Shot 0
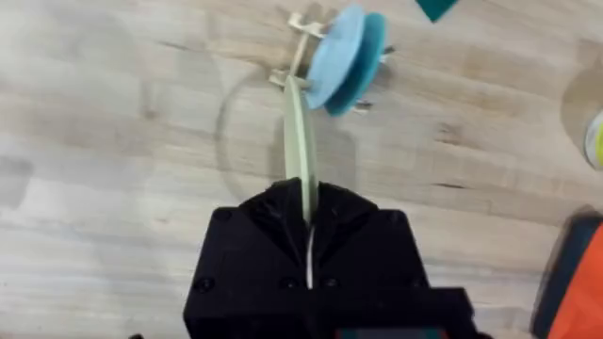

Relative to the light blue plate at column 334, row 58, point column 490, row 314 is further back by seven inches.
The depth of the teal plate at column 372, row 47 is thirteen inches.
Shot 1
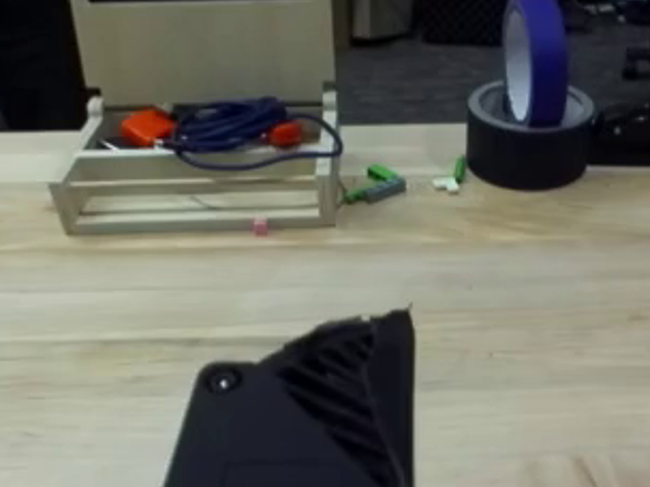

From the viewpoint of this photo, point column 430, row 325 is eighteen inches away.
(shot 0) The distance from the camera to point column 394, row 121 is eighteen inches.
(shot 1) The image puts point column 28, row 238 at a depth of twenty-two inches.
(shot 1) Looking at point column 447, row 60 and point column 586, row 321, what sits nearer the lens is point column 586, row 321.
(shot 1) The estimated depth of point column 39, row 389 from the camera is seventeen inches.
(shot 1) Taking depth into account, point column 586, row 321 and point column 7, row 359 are thirteen inches apart.
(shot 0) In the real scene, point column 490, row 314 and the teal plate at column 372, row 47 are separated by eighteen inches, point to point.
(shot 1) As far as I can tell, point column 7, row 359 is eighteen inches from the camera.
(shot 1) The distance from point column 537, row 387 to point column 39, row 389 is ten inches.
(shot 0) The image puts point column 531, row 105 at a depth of nineteen inches.
